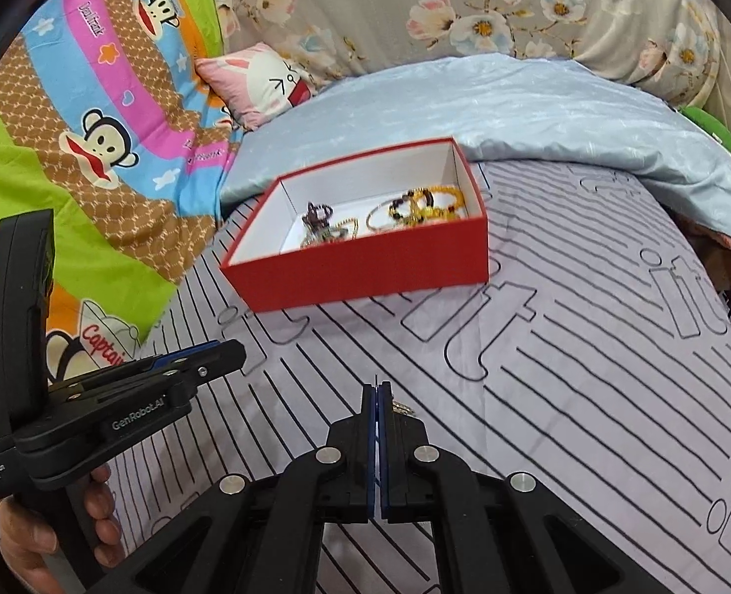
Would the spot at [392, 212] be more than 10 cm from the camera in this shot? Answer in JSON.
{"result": true}
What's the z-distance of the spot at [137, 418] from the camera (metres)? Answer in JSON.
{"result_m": 0.084}
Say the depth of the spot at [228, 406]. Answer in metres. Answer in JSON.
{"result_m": 0.236}
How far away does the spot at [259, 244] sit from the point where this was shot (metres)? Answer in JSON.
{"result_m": 0.326}
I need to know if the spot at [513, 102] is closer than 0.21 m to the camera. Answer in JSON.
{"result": false}
